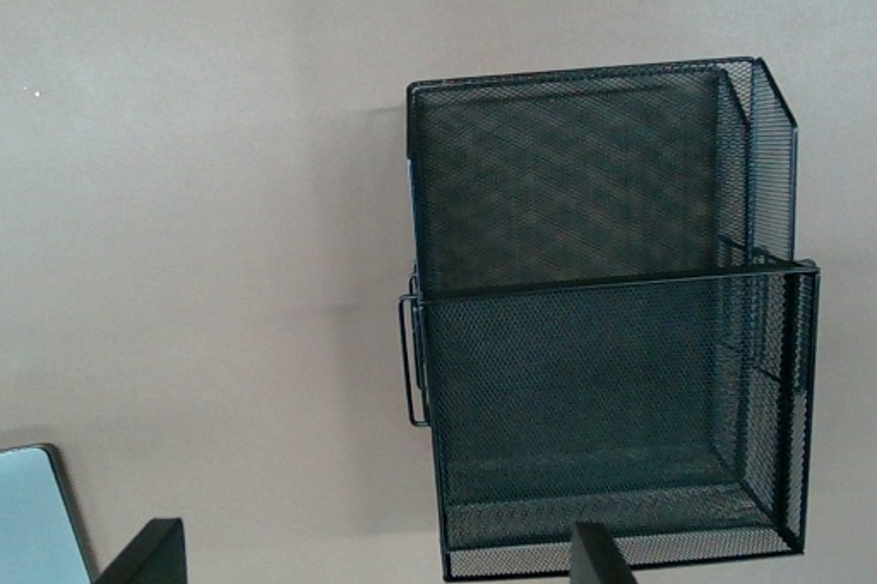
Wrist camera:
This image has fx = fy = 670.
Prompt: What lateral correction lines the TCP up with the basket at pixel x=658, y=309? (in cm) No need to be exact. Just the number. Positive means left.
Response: -21

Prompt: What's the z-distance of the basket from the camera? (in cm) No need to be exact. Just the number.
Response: 56

